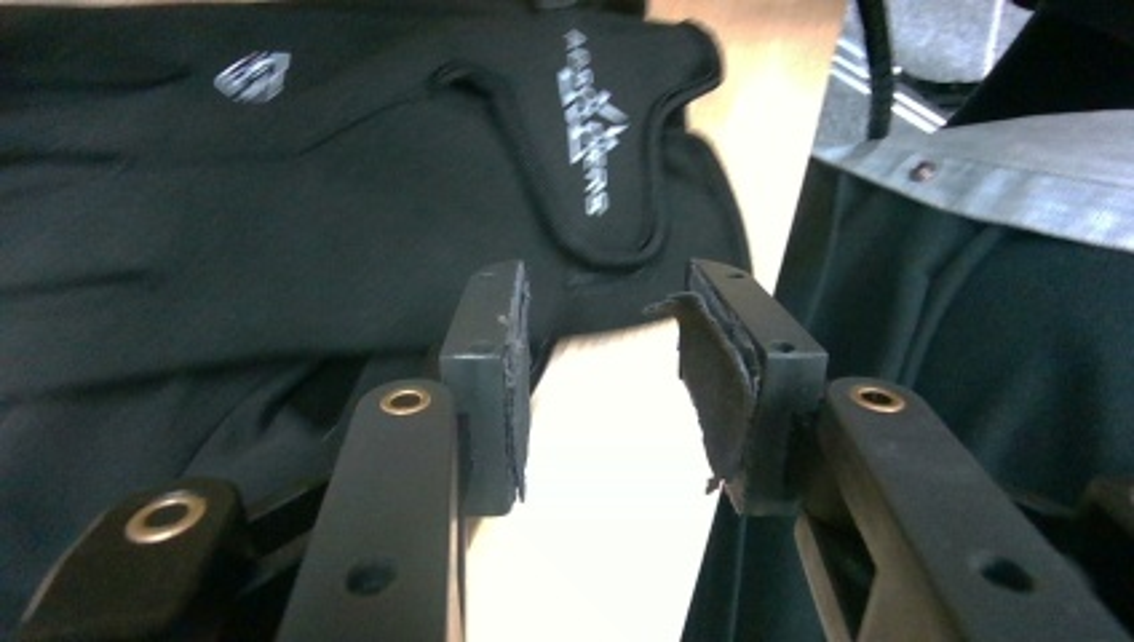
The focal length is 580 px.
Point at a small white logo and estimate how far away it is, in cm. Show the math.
Position in the image: (250, 81)
Edges: (217, 77), (284, 77)
Apparent size = 284 - 217 = 67 px
Real size ~ 1.7 cm
Depth = focal length * real size / apparent size = 580 * 1.7 / 67 = 14.7 cm
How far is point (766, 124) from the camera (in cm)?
19.5
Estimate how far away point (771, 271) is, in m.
0.18
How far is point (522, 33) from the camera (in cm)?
17.0
